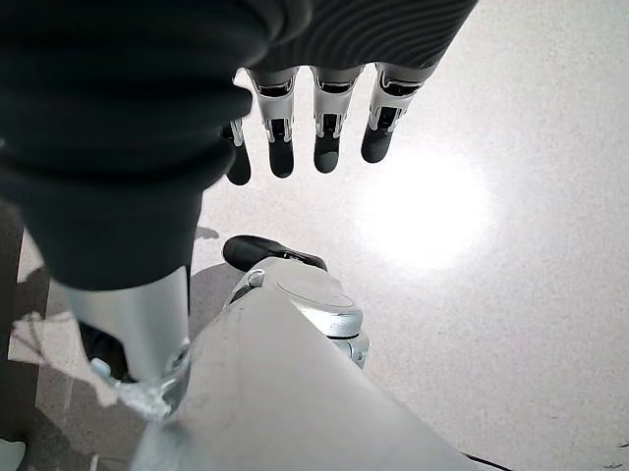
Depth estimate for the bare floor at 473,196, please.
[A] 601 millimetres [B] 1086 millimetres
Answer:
A
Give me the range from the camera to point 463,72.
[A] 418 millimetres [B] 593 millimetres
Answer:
B
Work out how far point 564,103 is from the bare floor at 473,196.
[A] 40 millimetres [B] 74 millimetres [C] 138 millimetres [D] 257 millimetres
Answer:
D
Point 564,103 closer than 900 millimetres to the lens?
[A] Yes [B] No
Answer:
A
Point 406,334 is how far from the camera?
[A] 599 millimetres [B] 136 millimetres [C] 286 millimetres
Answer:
A
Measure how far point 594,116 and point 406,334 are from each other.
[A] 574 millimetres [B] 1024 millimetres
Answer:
A
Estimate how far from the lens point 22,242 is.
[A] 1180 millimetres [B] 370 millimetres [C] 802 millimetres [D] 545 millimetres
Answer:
D
